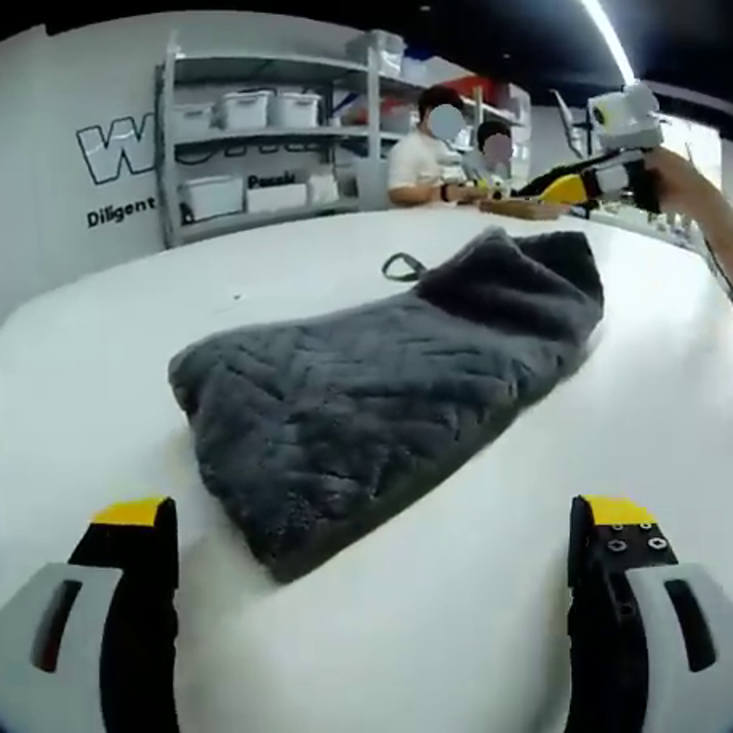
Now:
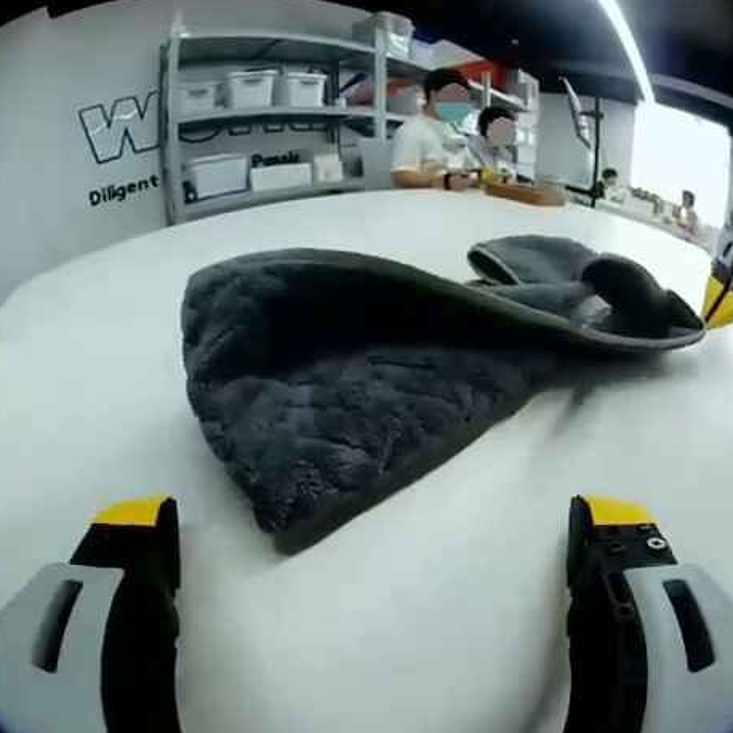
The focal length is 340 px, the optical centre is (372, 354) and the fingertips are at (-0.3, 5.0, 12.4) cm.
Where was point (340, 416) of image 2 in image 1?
[327, 449]
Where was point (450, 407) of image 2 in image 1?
[437, 428]
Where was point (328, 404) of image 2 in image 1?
[315, 438]
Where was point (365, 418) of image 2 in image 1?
[352, 448]
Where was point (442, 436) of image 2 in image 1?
[431, 457]
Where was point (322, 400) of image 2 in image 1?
[309, 436]
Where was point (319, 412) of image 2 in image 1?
[306, 447]
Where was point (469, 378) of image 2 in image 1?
[454, 399]
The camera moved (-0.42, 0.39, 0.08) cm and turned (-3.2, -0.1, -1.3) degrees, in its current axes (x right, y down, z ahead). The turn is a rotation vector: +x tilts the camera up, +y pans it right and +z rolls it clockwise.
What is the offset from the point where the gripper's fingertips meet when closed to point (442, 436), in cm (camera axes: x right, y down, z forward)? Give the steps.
Same point in image 1: (431, 457)
Lens distortion: too large to triangulate
Estimated depth ≈ 14.8 cm
Right of the camera ≈ 3.2 cm
Down from the camera ≈ 3.7 cm
Offset = (right, down, depth) − fingertips = (3.2, 3.7, 14.8) − (-0.3, 5.0, 12.4) = (3.5, -1.3, 2.4) cm
Would the fingertips close on that exact spot? no
